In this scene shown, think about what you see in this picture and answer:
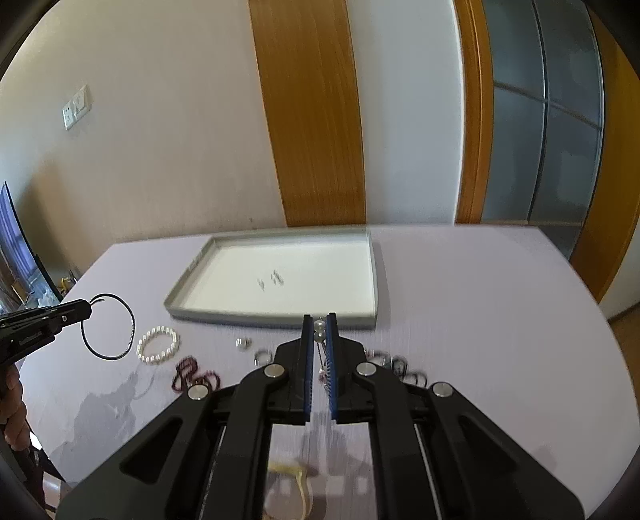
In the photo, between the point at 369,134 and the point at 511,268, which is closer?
the point at 511,268

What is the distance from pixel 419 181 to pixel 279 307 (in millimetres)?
347

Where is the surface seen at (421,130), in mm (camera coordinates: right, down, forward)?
(184, -234, 373)

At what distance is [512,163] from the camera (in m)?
0.621

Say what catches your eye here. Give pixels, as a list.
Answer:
- pearl bracelet (157,344)
- dark red bead strand (191,372)

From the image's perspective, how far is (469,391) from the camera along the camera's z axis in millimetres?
194

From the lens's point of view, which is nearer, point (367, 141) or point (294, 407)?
point (294, 407)

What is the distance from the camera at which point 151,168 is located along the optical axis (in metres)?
0.460

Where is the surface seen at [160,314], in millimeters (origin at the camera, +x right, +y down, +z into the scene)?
(-260, 88, 333)

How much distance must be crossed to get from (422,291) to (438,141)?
0.281 metres

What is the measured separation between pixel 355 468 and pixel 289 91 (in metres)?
0.511

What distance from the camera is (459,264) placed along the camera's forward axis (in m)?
0.350

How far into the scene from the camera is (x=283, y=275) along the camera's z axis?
0.378m

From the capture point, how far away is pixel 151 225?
56.4cm

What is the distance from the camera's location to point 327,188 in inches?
17.81

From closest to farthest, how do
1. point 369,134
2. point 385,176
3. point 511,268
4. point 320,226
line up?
point 511,268, point 369,134, point 385,176, point 320,226

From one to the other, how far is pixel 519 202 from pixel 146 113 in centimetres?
121.0

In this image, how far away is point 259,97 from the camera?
1.193ft
